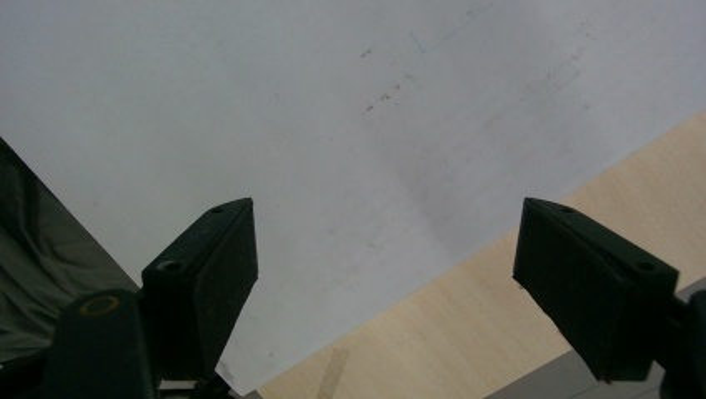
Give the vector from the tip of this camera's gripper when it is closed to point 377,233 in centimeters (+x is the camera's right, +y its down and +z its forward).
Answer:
(0.7, 1.6, 12.7)

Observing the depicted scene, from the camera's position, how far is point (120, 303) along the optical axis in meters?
0.064

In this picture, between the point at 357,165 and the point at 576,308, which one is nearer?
the point at 576,308

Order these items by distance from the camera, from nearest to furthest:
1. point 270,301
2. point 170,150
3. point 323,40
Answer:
1. point 323,40
2. point 170,150
3. point 270,301

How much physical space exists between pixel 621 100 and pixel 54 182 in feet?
1.199

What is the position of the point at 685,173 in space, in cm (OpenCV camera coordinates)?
(22.1, -1.7, 23.9)

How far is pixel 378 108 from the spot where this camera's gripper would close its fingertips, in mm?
125

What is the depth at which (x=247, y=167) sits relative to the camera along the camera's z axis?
23.3cm

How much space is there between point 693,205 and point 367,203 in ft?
0.726

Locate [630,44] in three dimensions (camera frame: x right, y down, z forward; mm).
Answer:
(158, -89, 205)

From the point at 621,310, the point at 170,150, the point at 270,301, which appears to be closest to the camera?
the point at 621,310

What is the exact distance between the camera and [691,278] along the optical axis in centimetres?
25.6

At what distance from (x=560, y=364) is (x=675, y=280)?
0.288 metres

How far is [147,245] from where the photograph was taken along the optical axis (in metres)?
0.250

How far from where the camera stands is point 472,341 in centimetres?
28.1

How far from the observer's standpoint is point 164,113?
0.229 metres

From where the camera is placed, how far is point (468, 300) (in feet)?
0.893

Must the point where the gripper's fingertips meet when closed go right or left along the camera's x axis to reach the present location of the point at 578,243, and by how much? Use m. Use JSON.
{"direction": "right", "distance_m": 0.039}

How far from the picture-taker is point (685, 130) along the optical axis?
0.232 metres

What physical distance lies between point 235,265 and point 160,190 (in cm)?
18.6

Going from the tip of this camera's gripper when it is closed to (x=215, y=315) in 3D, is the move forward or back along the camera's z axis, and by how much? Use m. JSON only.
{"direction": "back", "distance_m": 0.038}

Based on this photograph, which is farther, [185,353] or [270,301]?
[270,301]

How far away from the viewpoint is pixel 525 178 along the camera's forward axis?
0.226m

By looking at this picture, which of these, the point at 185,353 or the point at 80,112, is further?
the point at 80,112

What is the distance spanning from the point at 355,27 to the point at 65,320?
0.199 meters

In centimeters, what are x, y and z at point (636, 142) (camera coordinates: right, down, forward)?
(17.2, -3.5, 21.7)

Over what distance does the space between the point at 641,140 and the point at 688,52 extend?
0.052m
